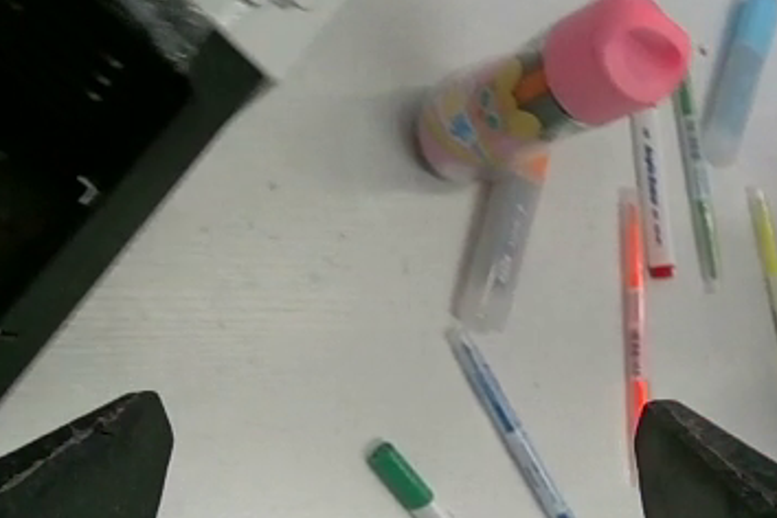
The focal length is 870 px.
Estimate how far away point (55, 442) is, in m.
0.12
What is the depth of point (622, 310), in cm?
45.3
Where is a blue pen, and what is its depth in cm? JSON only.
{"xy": [481, 378], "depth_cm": 39.4}
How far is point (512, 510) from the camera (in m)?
0.40
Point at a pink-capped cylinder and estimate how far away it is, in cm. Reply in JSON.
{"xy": [613, 58], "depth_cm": 29.1}
